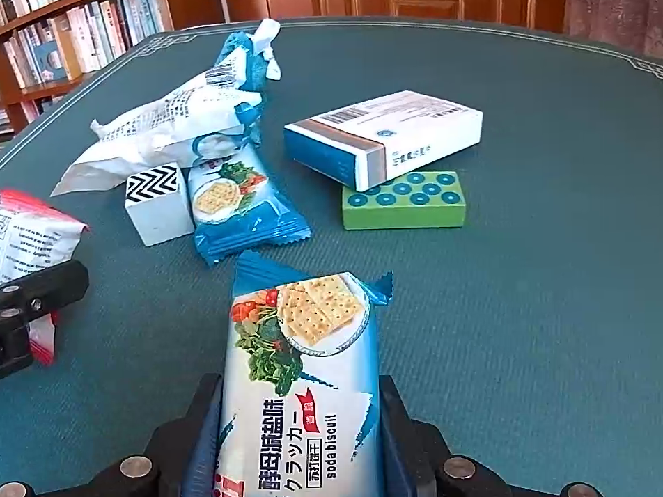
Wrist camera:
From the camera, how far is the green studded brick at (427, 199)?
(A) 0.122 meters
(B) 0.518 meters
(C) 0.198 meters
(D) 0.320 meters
C
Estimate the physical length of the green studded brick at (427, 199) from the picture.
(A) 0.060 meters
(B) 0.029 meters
A
